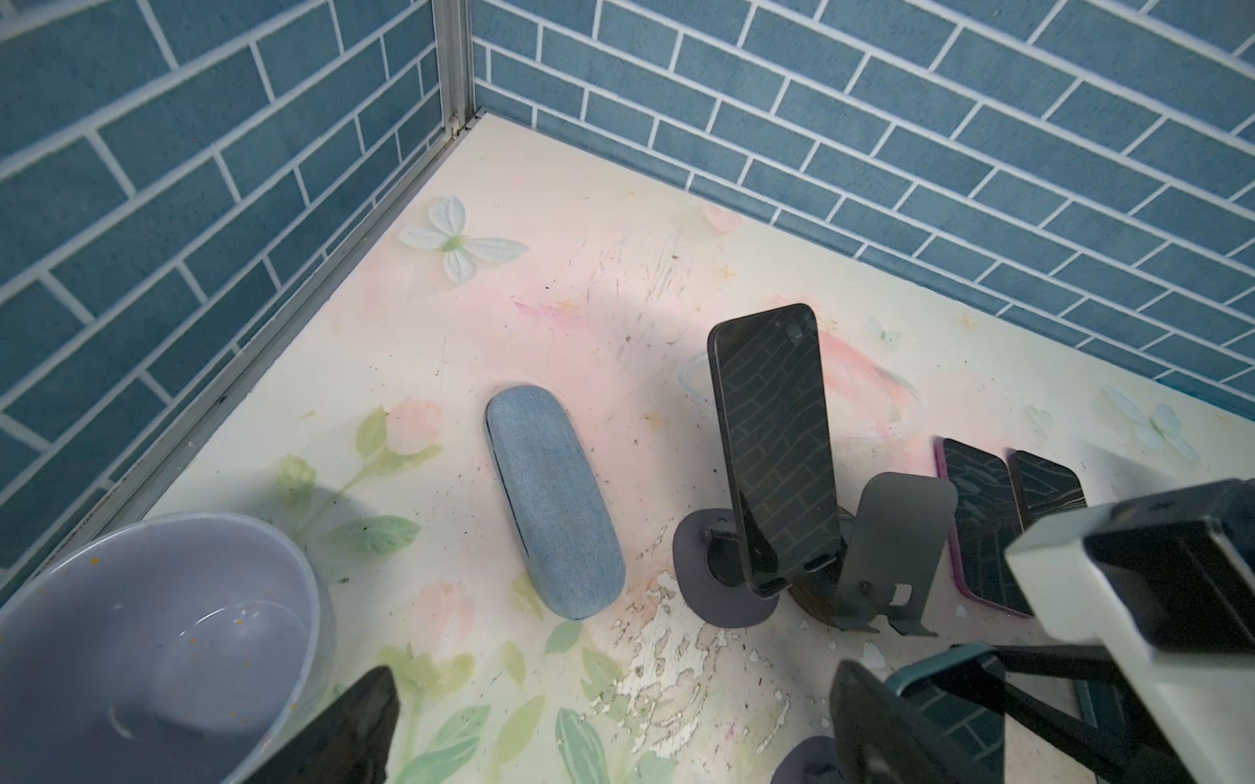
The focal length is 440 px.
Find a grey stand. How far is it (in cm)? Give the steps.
Pixel: (904, 521)
Endpoints: (862, 631), (887, 473)
Apparent span = sqrt((887 - 862)^2 + (631 - 473)^2) = 160 px
Physical span: about 10.0 cm
Distance from the camera = focal length * physical span / apparent span = 440 * 10.0 / 160 = 27.5 cm
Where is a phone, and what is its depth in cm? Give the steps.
Pixel: (765, 347)
Endpoints: (758, 313), (799, 575)
Apparent span = sqrt((799 - 758)^2 + (575 - 313)^2) = 265 px
Physical span: about 14.7 cm
Distance from the camera = focal length * physical span / apparent span = 440 * 14.7 / 265 = 24.4 cm
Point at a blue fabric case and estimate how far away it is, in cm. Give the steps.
Pixel: (572, 551)
Endpoints: (512, 387), (593, 613)
Apparent span = sqrt((593 - 512)^2 + (613 - 387)^2) = 240 px
Physical span: about 15.9 cm
Distance from the camera = focal length * physical span / apparent span = 440 * 15.9 / 240 = 29.1 cm
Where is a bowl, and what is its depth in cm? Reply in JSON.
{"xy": [167, 643], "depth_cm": 22.8}
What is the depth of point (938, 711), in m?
0.181
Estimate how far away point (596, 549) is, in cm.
28.6
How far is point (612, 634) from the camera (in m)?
0.292
